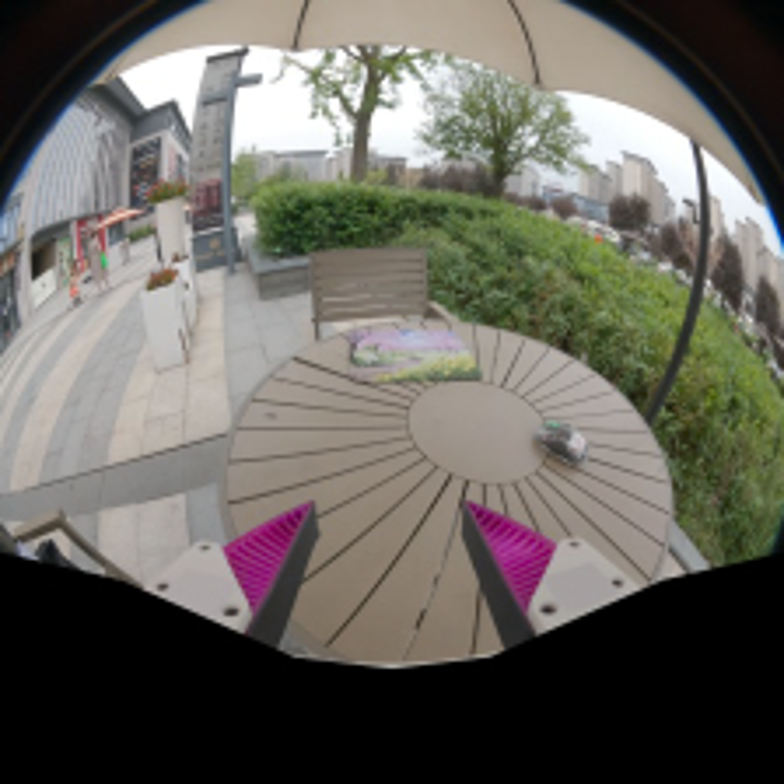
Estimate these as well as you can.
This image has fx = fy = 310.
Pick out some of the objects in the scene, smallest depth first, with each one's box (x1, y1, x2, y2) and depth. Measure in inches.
small crumpled plastic package: [536, 420, 588, 466], 17.2 in
colorful landscape puzzle: [346, 329, 480, 385], 26.7 in
brown wooden chair: [312, 248, 452, 340], 47.1 in
white planter: [140, 280, 189, 371], 71.2 in
white planter: [172, 259, 200, 332], 92.2 in
white planter: [154, 196, 186, 266], 127.7 in
tree: [231, 150, 259, 203], 143.6 in
tree: [550, 196, 578, 220], 197.4 in

